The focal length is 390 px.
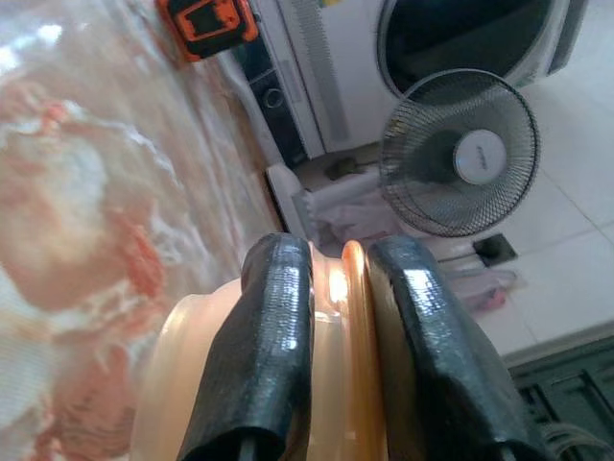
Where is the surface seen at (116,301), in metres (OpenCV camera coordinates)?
(-0.082, 0.029, 0.164)

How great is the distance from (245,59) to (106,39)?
63.0 cm

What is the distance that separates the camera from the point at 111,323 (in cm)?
15.7

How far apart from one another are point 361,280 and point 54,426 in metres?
0.102

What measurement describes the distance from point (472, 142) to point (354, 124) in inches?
16.12

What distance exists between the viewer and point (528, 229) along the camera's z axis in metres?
0.956

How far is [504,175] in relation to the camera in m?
0.736

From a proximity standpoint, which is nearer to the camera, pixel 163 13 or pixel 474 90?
pixel 163 13

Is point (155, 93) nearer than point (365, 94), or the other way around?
point (155, 93)

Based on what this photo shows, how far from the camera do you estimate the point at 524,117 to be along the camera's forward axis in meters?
0.720

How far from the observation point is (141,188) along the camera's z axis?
221 mm

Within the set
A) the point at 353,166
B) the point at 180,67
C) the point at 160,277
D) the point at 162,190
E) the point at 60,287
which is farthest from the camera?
the point at 353,166

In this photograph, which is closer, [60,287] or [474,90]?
[60,287]

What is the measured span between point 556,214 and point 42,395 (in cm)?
109.3

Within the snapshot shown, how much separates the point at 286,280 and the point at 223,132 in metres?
0.443

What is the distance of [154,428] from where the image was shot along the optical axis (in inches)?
3.82

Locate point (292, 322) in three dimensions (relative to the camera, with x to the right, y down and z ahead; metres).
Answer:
(-0.003, 0.015, 0.064)

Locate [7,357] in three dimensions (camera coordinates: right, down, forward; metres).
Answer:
(-0.085, 0.036, 0.109)

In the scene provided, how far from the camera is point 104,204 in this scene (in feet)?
0.590

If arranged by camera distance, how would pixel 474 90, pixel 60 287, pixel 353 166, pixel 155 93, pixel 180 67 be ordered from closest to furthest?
pixel 60 287
pixel 155 93
pixel 180 67
pixel 474 90
pixel 353 166

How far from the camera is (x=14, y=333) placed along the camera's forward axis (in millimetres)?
114

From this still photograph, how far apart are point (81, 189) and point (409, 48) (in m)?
0.868

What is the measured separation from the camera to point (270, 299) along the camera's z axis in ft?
0.220
